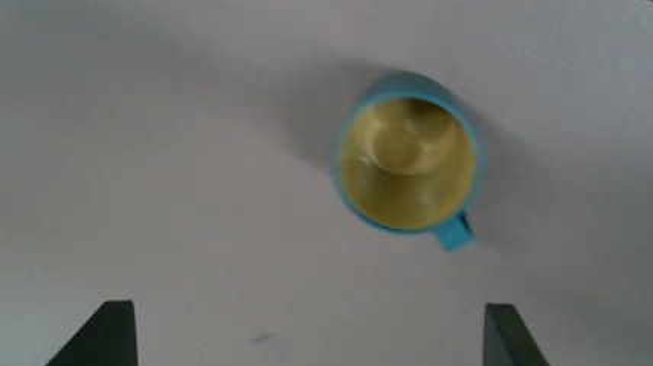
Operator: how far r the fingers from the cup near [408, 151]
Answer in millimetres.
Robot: My estimate: 267 millimetres.
